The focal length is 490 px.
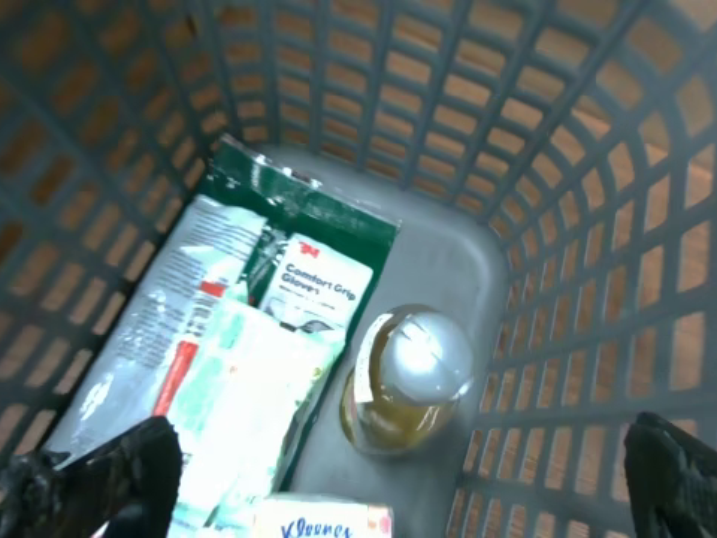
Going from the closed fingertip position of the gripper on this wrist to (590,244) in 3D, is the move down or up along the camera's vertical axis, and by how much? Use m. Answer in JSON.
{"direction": "up", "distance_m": 0.046}

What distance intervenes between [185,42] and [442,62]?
138 millimetres

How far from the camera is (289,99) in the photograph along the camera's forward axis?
30.9 cm

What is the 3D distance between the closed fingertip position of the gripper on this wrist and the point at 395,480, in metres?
0.223

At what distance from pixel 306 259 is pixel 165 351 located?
0.103 metres

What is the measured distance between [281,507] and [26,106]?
18.5 centimetres

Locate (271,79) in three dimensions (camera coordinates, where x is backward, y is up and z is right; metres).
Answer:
(-0.298, 0.114, -0.052)

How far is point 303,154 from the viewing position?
1.163ft

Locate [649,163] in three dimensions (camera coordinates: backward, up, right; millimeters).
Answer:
(-203, 47, 129)

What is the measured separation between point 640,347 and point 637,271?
35 millimetres

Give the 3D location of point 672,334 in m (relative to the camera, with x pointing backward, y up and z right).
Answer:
(-0.159, -0.023, 0.110)

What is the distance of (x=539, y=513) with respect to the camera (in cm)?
19.7

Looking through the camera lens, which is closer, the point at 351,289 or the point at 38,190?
the point at 38,190

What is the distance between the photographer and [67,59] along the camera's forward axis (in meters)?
0.210

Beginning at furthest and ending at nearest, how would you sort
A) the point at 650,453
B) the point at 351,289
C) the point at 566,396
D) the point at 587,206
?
1. the point at 351,289
2. the point at 587,206
3. the point at 566,396
4. the point at 650,453

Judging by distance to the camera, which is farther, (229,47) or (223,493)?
(229,47)

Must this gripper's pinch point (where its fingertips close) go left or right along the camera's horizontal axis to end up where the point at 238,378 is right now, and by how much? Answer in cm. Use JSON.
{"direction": "left", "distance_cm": 7.5}

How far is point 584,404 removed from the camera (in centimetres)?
19.5

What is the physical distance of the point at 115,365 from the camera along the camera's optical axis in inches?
11.59

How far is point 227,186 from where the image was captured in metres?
0.343

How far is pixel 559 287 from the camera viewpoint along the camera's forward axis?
255 mm

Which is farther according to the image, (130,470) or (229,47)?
(229,47)

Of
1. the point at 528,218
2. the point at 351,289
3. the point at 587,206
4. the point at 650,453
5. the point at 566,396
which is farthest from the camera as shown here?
the point at 351,289

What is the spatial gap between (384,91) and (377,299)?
0.445ft

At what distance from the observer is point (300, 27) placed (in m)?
0.258

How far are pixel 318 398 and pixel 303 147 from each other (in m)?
0.172

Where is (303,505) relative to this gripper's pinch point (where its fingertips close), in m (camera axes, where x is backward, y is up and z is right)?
(-0.098, -0.059, -0.029)
